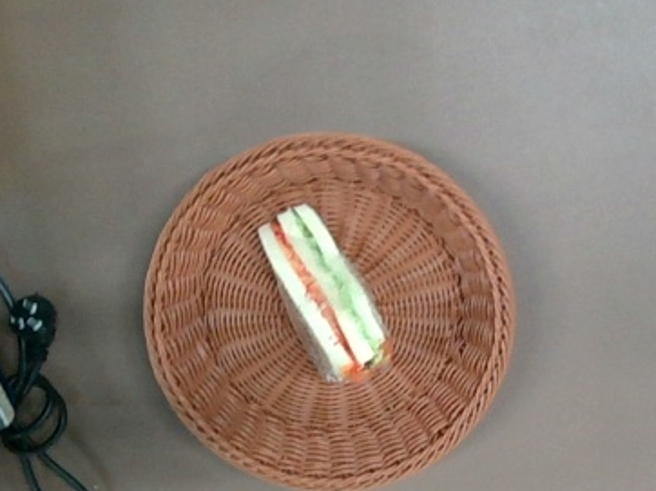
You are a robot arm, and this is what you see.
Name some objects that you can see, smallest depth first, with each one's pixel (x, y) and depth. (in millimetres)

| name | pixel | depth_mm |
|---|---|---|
| wrapped sandwich | [327, 299] | 518 |
| round wicker basket | [225, 354] | 607 |

